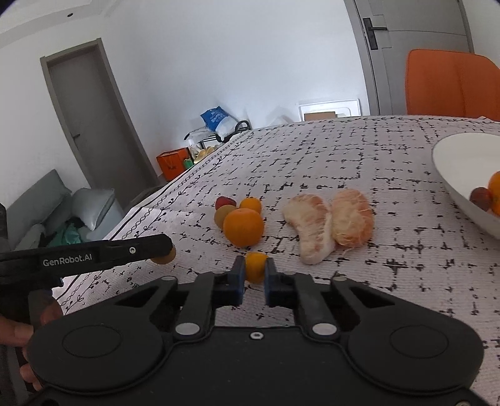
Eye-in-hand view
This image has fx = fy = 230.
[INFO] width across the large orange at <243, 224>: 3.8 centimetres.
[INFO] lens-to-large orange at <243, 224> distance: 20.7 centimetres.
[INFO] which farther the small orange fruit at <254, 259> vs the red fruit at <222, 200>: The red fruit.
